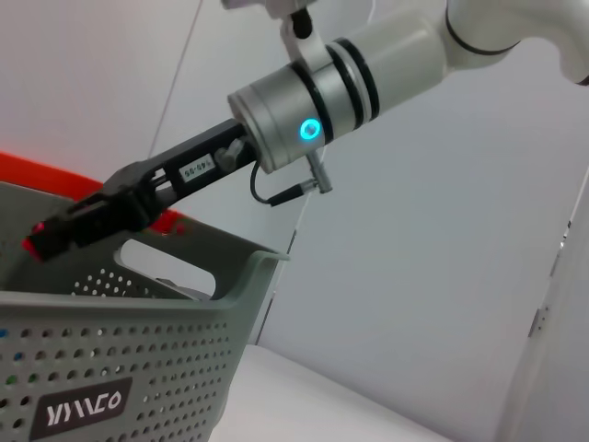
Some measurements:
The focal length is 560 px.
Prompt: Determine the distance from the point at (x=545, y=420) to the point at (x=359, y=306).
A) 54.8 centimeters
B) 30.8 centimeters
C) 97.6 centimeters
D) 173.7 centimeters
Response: B

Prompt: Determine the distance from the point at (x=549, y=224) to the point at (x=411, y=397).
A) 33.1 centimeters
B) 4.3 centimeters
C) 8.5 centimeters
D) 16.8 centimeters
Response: A

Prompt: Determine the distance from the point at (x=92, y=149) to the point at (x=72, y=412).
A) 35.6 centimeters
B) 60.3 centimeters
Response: A

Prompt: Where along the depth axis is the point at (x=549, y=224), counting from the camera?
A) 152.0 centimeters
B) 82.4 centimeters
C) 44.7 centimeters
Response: B

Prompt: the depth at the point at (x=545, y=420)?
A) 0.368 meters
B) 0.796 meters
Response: B

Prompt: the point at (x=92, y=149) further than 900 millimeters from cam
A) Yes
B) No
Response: B

